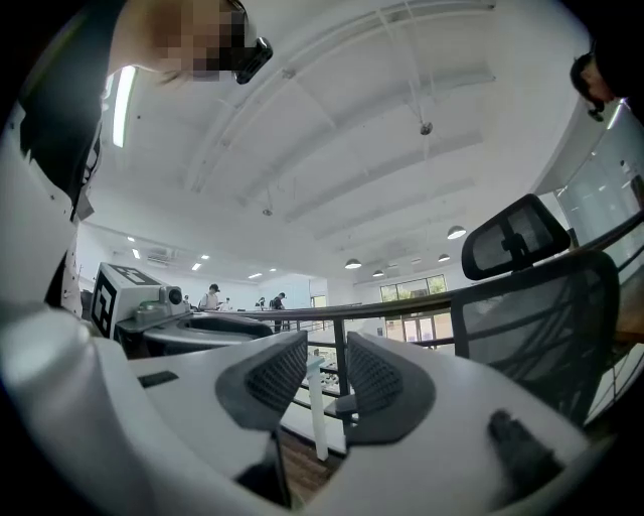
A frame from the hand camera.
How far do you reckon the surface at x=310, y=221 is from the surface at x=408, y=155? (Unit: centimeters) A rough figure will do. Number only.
327
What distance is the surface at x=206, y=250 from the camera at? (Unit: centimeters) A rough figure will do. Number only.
276
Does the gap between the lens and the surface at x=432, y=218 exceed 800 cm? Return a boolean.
False
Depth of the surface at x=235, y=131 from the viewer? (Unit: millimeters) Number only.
1679
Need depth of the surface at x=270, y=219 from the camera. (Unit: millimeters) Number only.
4252
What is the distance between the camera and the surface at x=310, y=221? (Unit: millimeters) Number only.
4782
